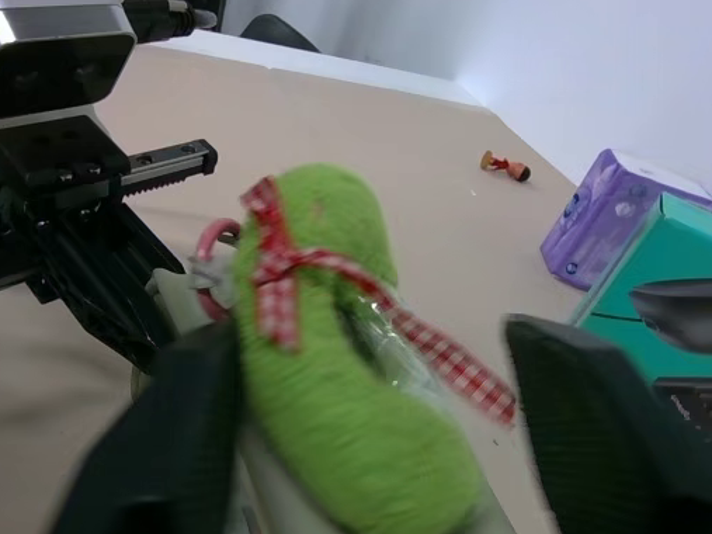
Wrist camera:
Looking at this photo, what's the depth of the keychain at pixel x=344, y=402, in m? 0.094 m.
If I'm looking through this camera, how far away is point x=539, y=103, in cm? 79.8 cm.
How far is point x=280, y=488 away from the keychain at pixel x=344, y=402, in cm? 2.0 cm.
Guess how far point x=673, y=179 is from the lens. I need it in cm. 50.0 cm.
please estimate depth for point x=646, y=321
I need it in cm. 32.8 cm.
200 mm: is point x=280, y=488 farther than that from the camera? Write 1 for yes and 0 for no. 0
